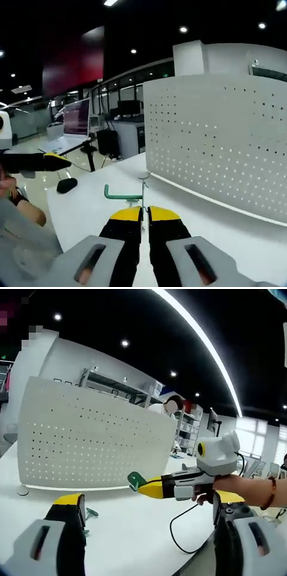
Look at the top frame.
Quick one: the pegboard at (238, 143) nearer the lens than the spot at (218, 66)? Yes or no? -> Yes.
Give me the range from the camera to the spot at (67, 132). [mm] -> About 800 millimetres.
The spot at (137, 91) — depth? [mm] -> About 4449 millimetres.
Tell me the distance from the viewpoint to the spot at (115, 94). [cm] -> About 519.3 centimetres.
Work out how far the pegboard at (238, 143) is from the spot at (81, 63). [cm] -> About 75.9 centimetres.
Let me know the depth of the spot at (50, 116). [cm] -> About 442.0 centimetres.
